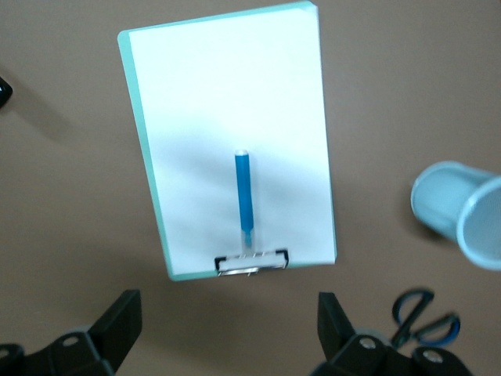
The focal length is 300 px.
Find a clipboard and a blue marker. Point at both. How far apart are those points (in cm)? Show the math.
Clipboard: at (223, 84), depth ~ 34.7 cm
Blue marker: at (243, 164), depth ~ 35.8 cm
Offset across the image ~ 9.5 cm
Depth offset = 35.8 - 34.7 = 1.1 cm
Total distance = sqrt(offset across the image**2 + depth offset**2) = sqrt(9.5**2 + 1.1**2) = 9.6 cm
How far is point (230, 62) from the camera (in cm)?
34.2
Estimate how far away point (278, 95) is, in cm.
34.9
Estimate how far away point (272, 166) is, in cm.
36.6
